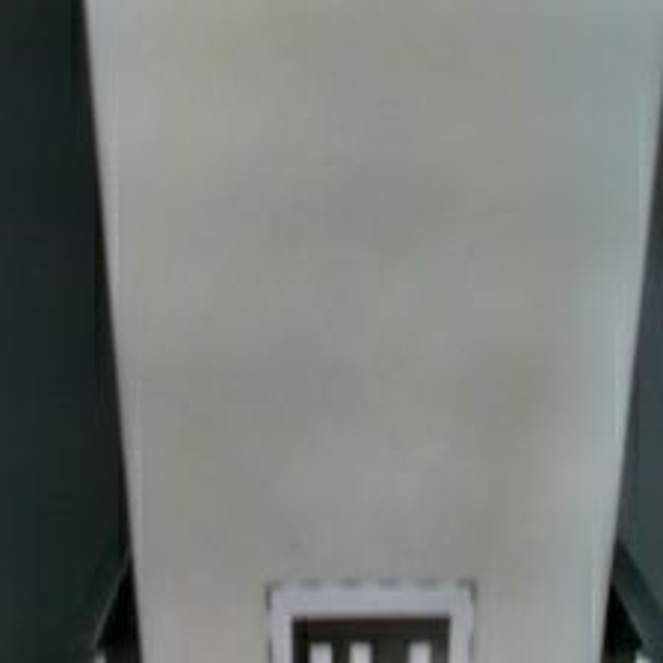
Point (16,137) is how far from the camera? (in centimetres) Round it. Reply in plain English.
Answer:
It's 13 centimetres away.
